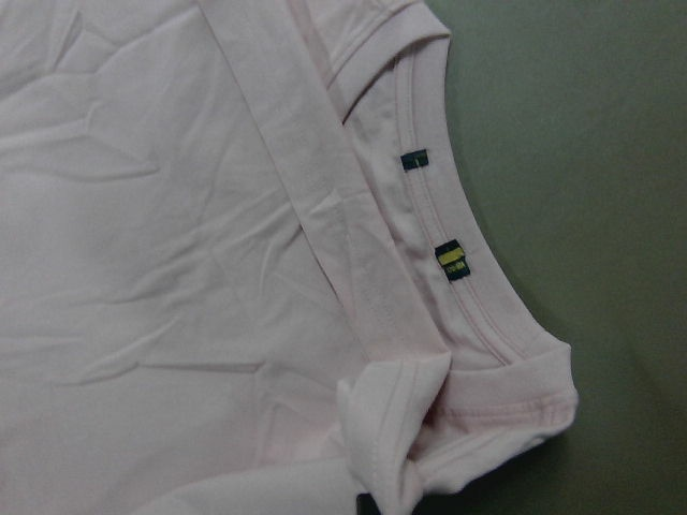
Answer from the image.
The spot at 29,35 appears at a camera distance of 28.5 centimetres.
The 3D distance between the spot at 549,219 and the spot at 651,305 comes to 5.7 centimetres.
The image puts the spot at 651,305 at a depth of 21.8 centimetres.
